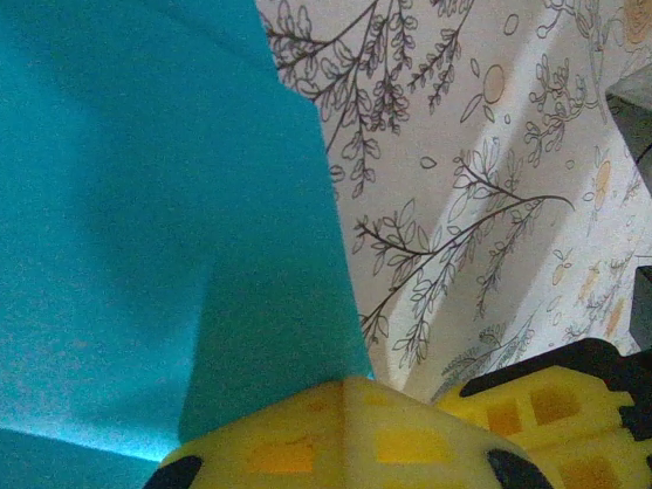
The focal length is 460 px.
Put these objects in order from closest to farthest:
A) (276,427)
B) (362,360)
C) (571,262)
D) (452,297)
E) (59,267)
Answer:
1. (59,267)
2. (276,427)
3. (362,360)
4. (452,297)
5. (571,262)

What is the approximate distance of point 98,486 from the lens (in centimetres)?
6.2

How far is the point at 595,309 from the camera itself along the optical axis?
0.688 feet

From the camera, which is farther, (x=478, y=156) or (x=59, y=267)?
(x=478, y=156)

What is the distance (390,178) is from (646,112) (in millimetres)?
43

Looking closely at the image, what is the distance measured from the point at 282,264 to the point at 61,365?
3.3 cm

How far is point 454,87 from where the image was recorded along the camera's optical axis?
0.308 feet

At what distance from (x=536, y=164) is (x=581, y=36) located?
0.127ft

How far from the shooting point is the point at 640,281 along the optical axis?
0.394 feet

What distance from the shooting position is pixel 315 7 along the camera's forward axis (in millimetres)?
67

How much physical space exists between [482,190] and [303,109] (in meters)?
0.062

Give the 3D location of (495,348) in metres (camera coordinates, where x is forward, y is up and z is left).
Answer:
(0.144, -0.033, -0.054)

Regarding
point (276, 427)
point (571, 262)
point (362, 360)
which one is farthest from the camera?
point (571, 262)

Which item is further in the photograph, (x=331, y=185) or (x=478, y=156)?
(x=478, y=156)

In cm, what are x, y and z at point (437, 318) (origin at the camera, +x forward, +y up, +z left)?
(11.4, -1.9, -2.8)

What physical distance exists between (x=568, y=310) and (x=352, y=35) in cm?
15.7

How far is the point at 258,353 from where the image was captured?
74mm

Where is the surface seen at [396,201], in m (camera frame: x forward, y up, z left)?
(0.091, 0.009, -0.014)

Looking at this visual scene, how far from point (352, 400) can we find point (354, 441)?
14 millimetres

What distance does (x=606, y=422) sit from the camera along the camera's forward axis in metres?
0.091

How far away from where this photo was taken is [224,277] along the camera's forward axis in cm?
6.6

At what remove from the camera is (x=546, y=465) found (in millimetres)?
89
